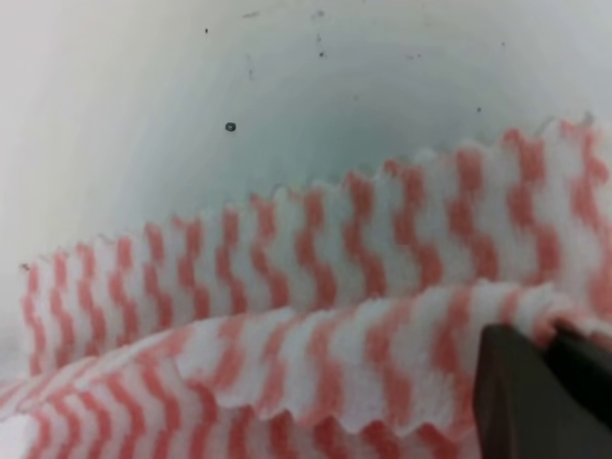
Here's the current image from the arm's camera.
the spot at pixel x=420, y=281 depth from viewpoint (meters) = 0.152
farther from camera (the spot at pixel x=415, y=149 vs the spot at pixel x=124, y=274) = spot at pixel x=124, y=274
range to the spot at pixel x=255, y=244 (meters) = 0.172
